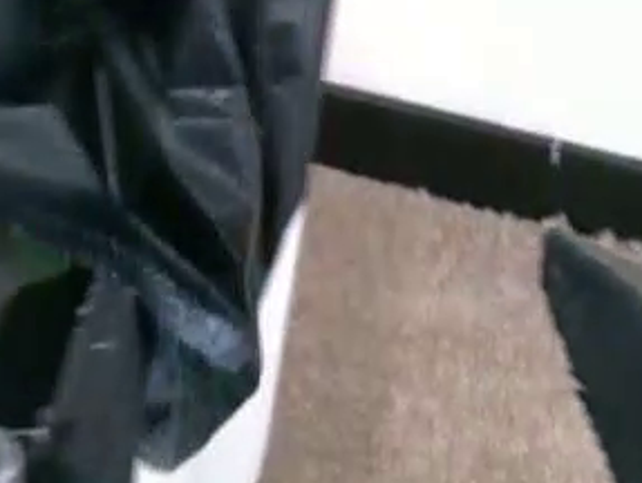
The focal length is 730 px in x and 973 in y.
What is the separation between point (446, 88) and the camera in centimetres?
53.2

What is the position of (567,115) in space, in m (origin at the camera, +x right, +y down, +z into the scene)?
(0.170, -0.066, 0.522)

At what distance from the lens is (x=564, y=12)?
0.489 meters

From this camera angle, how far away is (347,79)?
544 millimetres

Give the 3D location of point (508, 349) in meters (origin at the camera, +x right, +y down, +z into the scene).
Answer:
(0.120, 0.053, 0.477)

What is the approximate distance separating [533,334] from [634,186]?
0.387 ft

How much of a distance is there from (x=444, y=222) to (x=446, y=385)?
0.400 feet

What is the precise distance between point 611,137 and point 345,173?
190 mm

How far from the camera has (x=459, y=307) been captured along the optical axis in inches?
19.51

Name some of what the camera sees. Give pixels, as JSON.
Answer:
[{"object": "garbage bag", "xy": [115, 36]}]

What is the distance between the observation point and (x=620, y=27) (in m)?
0.487

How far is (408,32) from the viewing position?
1.697 ft

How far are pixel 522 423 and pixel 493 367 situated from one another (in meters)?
0.035

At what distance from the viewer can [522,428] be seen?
0.438m

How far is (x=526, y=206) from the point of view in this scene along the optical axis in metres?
0.553
